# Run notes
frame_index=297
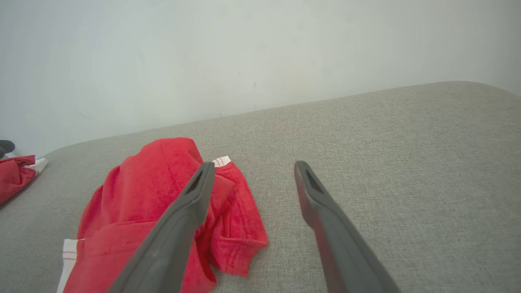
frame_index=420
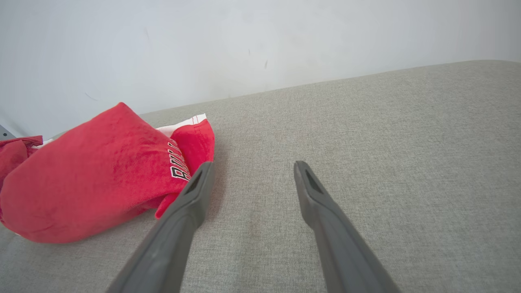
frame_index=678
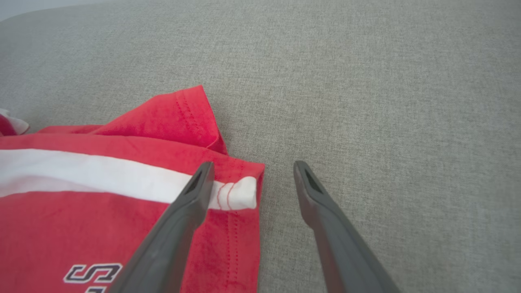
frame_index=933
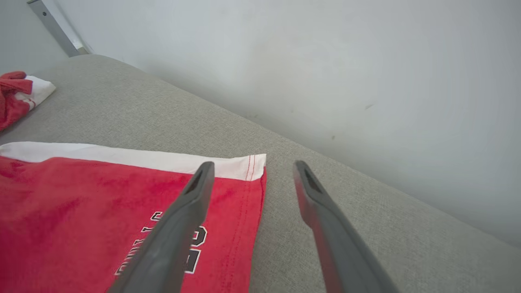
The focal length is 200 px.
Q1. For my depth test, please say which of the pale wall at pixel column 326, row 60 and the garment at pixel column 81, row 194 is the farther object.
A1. The pale wall

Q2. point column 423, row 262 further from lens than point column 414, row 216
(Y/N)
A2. N

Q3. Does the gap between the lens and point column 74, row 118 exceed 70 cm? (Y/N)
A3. N

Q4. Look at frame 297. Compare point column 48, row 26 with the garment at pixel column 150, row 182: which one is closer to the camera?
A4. The garment at pixel column 150, row 182

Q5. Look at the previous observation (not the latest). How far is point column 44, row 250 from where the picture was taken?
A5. 9.9 cm

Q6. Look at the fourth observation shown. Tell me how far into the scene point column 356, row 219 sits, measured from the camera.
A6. 19.3 cm

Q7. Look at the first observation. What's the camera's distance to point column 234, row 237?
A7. 16.5 cm

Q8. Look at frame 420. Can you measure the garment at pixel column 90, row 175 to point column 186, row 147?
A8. 8.5 cm

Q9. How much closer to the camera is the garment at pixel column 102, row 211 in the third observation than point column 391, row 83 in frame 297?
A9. 37.2 cm

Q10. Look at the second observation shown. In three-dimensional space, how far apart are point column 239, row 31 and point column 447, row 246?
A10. 48.3 cm

